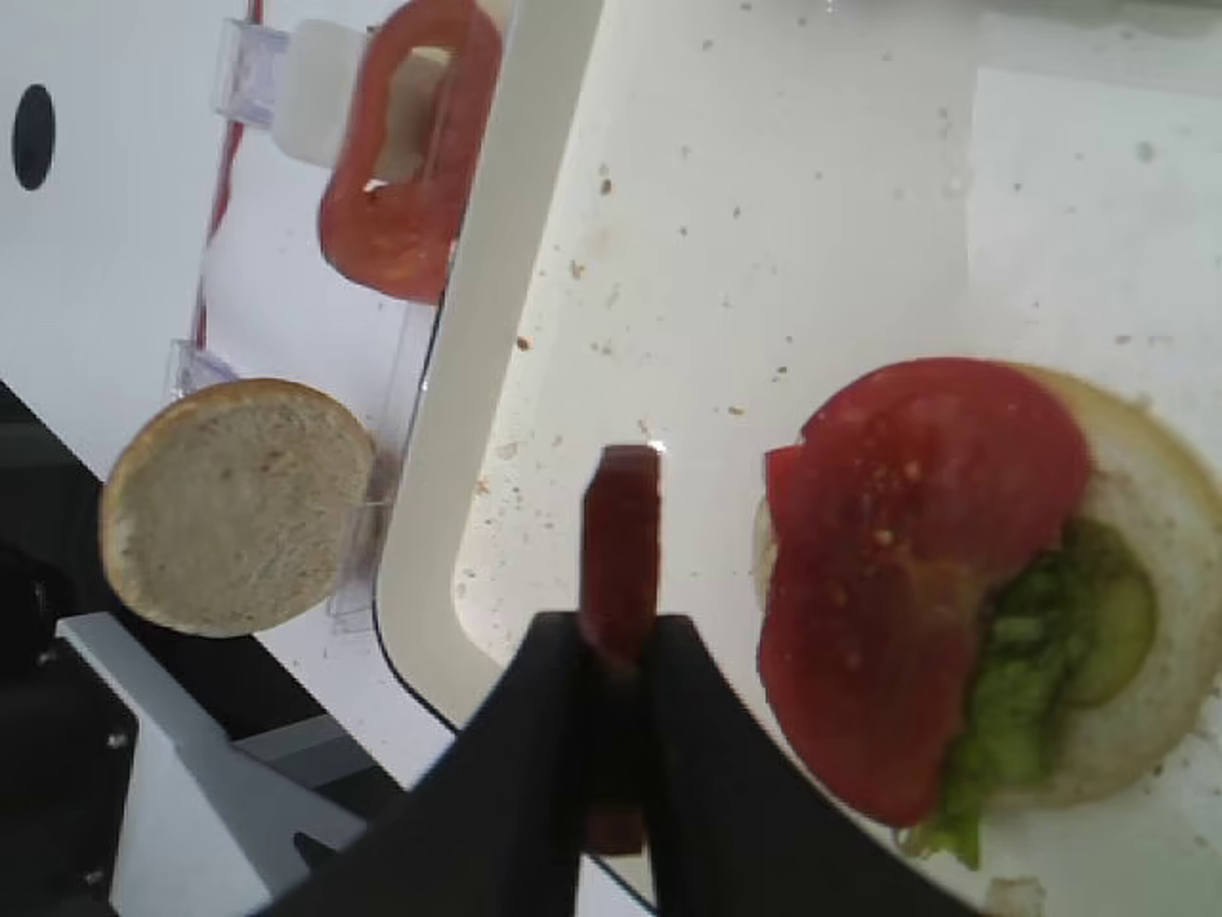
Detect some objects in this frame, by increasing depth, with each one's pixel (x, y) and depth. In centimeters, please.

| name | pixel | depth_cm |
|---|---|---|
| white tray | [760, 207] | 22.9 |
| clear plastic container | [325, 272] | 34.7 |

